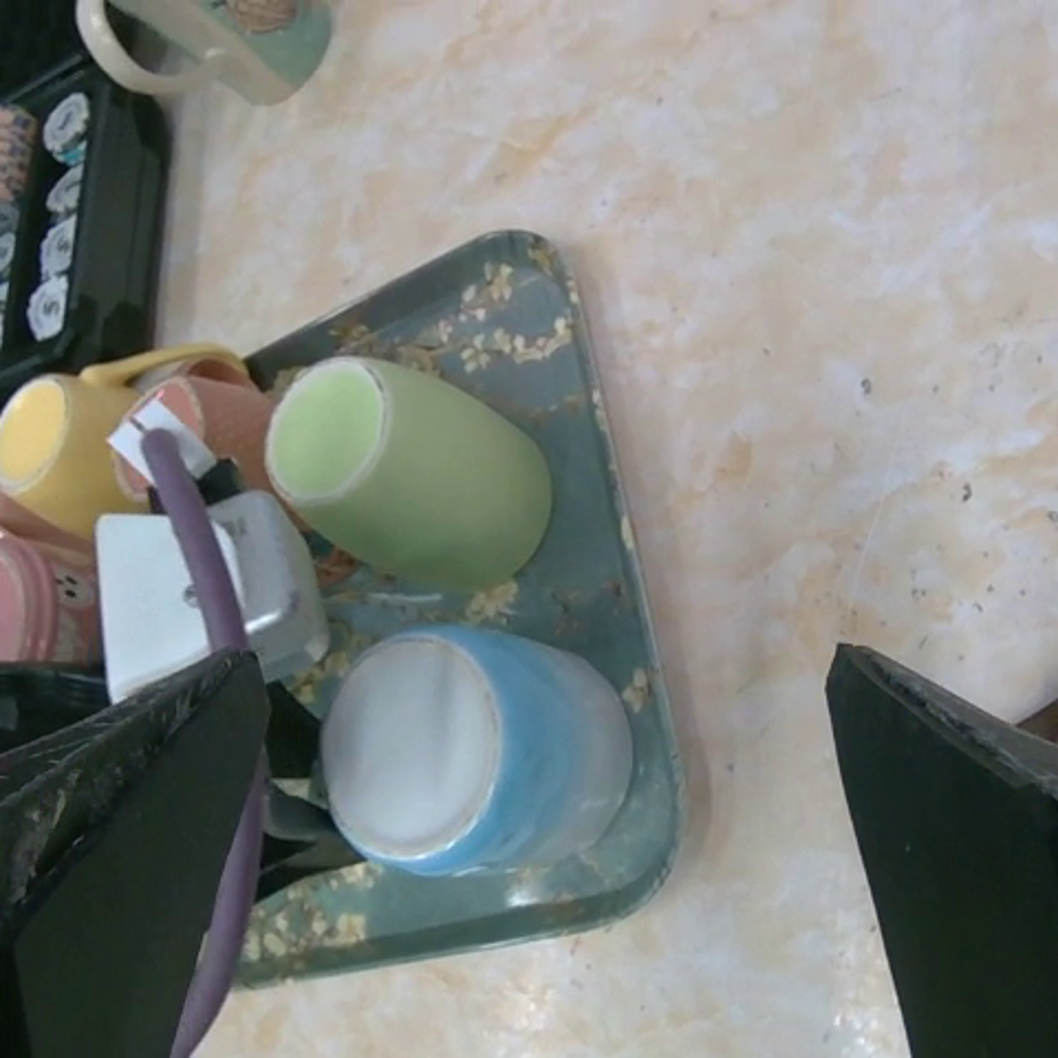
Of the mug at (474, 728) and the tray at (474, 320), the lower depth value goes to the mug.
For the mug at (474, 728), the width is 7.9cm.
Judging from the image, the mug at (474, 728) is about 11.3cm long.
